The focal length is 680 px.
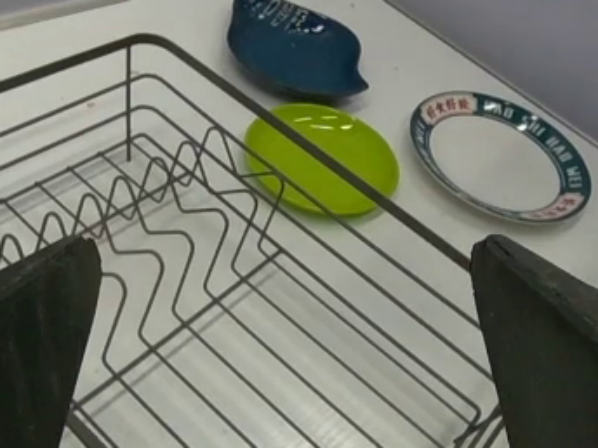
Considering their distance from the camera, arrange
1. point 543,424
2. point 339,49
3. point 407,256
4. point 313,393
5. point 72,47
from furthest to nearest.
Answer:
point 339,49 → point 72,47 → point 407,256 → point 313,393 → point 543,424

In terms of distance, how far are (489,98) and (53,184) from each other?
0.48 metres

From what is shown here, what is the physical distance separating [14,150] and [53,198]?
0.07 m

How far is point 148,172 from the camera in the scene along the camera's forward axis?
1.870 ft

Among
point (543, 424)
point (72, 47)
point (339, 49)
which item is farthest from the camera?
point (339, 49)

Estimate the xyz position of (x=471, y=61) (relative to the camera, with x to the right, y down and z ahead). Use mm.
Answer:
(225, -211, 865)

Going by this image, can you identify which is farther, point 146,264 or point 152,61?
point 152,61

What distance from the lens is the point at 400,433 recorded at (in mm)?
475

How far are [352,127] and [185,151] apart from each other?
0.568ft

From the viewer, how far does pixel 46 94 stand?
62.8 cm

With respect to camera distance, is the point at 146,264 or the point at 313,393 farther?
the point at 146,264

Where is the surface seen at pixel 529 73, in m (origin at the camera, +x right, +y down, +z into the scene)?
(0.303, -0.198, 0.876)

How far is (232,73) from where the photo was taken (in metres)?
0.72

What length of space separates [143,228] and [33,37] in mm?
276

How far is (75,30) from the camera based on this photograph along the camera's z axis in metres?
0.71

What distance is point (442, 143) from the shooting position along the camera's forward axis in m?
0.71

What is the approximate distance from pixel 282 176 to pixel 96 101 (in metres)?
0.22

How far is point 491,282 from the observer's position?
0.444 ft

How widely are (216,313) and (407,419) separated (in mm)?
156

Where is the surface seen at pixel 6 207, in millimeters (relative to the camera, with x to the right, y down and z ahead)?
(-227, -13, 531)

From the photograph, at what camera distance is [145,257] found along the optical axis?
52.9 cm

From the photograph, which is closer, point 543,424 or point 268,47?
point 543,424

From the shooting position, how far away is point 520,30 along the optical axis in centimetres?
85.8
